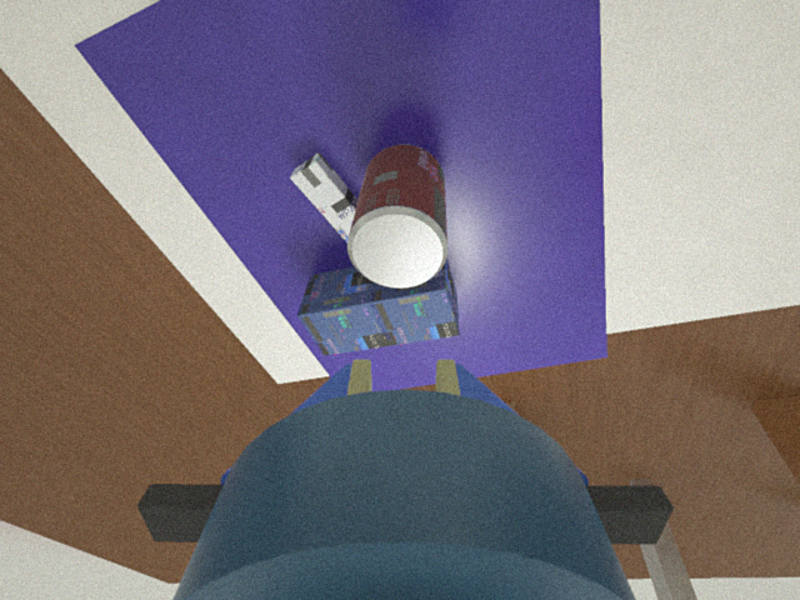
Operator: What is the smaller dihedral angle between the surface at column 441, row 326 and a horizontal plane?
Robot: 0°
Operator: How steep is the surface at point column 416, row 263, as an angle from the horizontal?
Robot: 0°
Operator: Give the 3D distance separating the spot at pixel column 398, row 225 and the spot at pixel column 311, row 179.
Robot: 4.9 inches
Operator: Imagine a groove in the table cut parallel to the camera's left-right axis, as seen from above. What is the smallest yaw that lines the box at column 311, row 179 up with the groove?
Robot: 56°
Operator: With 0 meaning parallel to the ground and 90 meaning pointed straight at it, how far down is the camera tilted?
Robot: 46°
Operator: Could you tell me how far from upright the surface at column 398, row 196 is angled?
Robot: 0°
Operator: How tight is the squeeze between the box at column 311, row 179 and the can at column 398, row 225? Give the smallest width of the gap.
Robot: 0.5 inches
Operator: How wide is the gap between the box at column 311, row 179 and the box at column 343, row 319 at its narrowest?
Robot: 1.0 inches
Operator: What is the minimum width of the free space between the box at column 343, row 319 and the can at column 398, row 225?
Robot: 1.8 inches
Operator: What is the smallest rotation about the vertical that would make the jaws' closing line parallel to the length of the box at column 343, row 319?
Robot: 17°
